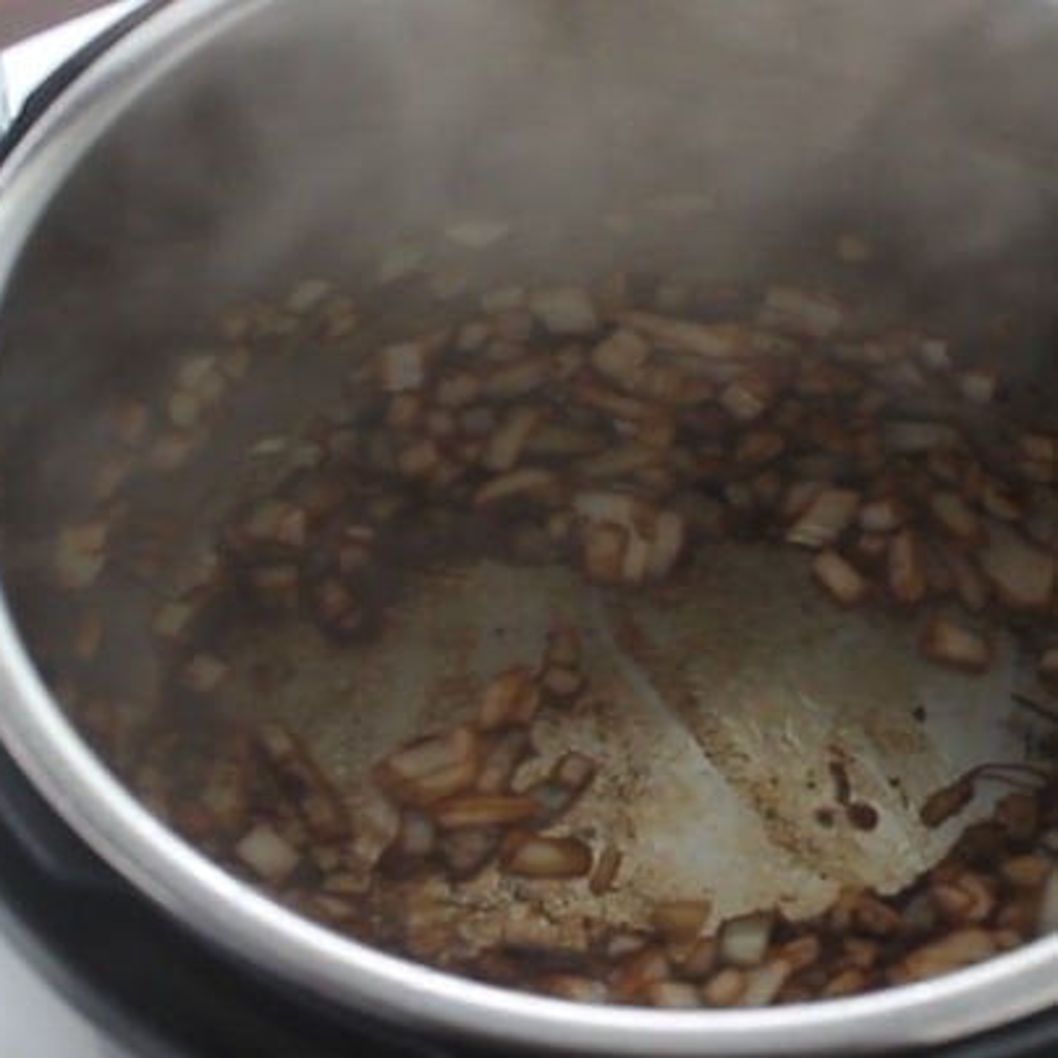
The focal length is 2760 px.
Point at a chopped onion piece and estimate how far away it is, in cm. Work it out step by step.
Position in the image: (957, 645)
Edge pixels: (923, 632), (991, 658)
Size in pixels = √((991 - 923)² + (658 - 632)²) = 73 px
True size ≈ 1.2 cm
Depth = focal length · true size / size in pixels = 2760 · 1.2 / 73 = 45.4 cm
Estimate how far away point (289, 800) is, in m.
0.428
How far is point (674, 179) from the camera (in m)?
0.448
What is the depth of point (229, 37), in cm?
38.2
